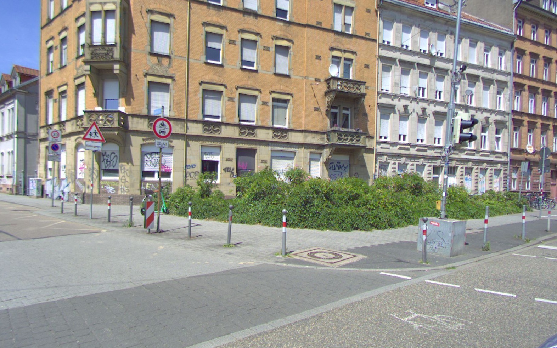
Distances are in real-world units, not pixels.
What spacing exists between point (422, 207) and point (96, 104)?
1737cm

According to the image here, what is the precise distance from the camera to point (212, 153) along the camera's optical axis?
69.7ft

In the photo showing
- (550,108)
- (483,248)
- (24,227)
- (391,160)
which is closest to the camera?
(483,248)

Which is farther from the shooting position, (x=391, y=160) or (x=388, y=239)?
(x=391, y=160)

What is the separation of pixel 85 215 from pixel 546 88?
134ft

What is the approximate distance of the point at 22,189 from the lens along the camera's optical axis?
26814 millimetres

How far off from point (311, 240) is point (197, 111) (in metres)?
14.0

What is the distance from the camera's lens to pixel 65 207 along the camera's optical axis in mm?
17248

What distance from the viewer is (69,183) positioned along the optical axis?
67.8ft

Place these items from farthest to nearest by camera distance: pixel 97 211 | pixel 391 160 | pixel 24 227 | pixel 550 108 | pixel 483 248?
pixel 550 108
pixel 391 160
pixel 97 211
pixel 24 227
pixel 483 248

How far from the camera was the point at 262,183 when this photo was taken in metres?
13.5

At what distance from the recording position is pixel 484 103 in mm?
31509

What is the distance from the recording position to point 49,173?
2372 centimetres

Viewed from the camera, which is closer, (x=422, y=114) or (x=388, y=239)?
(x=388, y=239)

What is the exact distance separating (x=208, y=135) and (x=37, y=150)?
13634mm

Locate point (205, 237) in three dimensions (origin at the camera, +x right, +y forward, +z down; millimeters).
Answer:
(-1905, 8973, 1585)

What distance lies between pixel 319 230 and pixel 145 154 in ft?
41.6

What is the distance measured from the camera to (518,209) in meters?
21.9

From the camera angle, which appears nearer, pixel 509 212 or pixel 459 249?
pixel 459 249

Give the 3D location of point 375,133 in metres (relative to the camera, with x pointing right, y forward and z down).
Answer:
(7.02, 26.22, -2.79)

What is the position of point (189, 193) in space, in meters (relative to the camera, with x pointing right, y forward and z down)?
(-3.89, 15.12, 0.82)

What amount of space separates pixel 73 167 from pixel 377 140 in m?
20.6

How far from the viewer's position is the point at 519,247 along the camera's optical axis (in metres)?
9.39
